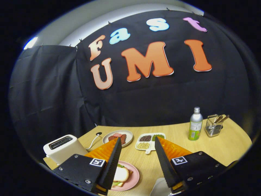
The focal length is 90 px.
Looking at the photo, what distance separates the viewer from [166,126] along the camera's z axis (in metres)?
0.552

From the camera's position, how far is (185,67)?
515 millimetres

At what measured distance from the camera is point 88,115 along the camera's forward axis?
1.086 m

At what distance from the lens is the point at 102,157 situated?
7.9cm

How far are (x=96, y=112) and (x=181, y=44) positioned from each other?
1.236 meters

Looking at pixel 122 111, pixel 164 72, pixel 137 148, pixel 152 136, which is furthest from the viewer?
pixel 122 111

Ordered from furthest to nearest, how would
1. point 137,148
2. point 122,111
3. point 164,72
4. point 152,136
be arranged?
point 122,111
point 164,72
point 152,136
point 137,148

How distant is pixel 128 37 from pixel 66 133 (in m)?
1.390

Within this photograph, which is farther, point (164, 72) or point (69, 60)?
point (69, 60)

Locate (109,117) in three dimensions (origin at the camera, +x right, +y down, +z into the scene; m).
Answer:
(-0.239, 0.254, 0.987)

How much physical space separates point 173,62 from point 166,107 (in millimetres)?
398

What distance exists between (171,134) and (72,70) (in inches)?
56.34

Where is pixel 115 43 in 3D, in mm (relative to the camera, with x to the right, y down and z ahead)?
(-159, -635, 733)

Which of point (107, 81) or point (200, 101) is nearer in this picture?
point (200, 101)

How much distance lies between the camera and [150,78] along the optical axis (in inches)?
25.83

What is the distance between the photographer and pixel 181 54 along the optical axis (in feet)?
1.658

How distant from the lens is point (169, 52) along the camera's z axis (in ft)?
1.775

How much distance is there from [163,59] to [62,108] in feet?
3.966

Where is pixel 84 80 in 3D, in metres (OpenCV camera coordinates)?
(-0.617, -0.268, 1.069)

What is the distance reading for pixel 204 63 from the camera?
1.435 ft

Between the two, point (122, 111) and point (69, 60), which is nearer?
point (122, 111)

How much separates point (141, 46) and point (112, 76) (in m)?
0.408

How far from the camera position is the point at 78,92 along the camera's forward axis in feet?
3.487
